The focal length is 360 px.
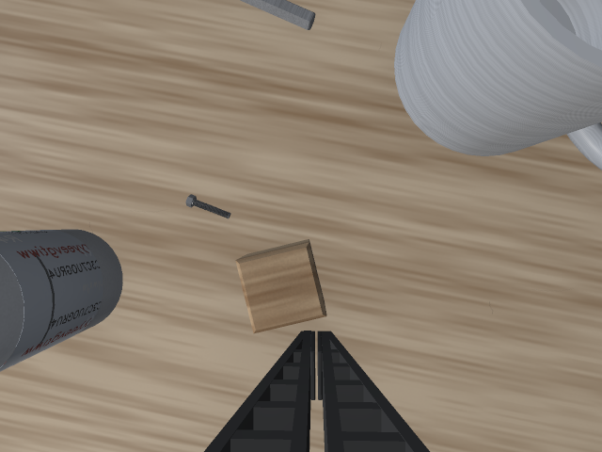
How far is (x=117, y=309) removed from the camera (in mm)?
156

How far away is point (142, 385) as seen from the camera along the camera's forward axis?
15.6 centimetres

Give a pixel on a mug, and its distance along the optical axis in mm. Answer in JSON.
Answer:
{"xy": [503, 73], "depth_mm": 90}

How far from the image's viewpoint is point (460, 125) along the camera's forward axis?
12.6cm

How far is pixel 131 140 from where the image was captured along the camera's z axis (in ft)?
0.51

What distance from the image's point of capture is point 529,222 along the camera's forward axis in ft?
0.49

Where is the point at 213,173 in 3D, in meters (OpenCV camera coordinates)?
(-0.038, -0.023, 0.154)

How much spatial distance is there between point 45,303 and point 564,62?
15.1cm

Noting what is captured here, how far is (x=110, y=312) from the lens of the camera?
0.15 meters

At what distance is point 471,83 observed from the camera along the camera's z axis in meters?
0.10

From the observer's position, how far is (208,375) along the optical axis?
0.509 ft

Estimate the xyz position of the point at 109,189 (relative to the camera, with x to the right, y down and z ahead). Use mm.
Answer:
(-84, -16, 155)

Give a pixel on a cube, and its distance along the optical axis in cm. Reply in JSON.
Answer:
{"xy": [281, 286], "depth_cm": 12.6}

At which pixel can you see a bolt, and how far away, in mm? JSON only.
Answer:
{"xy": [206, 206], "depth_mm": 151}
